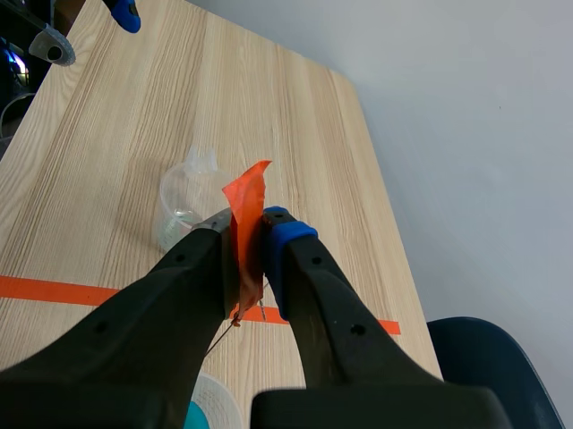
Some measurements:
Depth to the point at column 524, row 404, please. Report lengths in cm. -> roughly 49.7 cm
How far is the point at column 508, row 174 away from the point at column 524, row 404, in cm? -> roughly 57.3 cm
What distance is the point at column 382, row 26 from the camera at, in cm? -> roughly 82.1 cm
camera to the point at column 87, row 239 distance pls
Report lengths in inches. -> roughly 15.0 in
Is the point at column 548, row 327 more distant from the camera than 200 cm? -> no
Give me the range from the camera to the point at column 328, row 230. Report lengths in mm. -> roughly 577 mm
